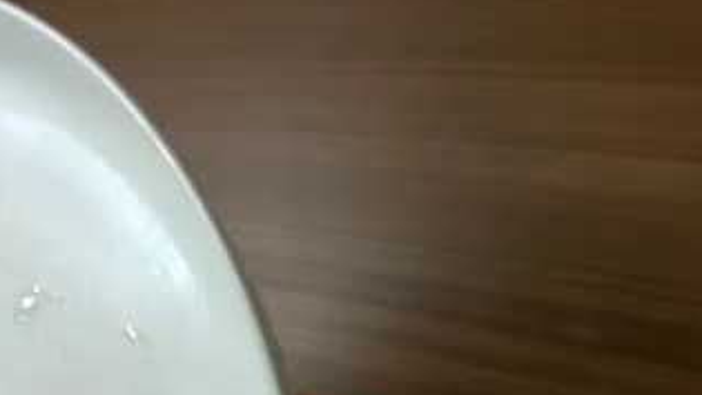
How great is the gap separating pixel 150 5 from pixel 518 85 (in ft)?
0.62

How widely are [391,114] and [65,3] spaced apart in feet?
0.67

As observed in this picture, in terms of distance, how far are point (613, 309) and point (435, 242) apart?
6.4 cm

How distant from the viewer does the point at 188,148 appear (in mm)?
319

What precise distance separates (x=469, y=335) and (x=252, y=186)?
10.9cm

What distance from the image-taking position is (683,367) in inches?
8.69

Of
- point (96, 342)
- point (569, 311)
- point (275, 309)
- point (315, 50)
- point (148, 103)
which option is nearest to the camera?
point (96, 342)

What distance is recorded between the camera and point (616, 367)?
0.747 feet

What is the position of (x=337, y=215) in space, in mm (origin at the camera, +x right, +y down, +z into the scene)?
(-5, 7, 281)

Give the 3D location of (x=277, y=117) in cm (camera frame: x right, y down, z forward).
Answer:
(-3.1, -3.3, 30.6)

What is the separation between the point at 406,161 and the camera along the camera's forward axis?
0.908 ft

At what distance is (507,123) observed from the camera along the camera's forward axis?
0.873ft

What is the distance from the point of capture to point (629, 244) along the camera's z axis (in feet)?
0.78

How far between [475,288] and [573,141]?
0.06 metres

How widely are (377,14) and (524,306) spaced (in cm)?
13.4

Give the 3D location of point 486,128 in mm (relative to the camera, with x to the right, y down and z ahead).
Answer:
(49, -25, 269)

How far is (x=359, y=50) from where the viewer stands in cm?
30.0

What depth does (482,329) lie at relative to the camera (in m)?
0.25

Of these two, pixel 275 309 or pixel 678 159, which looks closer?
pixel 678 159

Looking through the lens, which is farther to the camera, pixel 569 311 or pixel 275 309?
pixel 275 309

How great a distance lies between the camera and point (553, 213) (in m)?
0.25

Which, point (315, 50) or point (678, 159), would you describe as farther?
point (315, 50)

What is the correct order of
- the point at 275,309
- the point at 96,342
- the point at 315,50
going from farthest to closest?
1. the point at 315,50
2. the point at 275,309
3. the point at 96,342
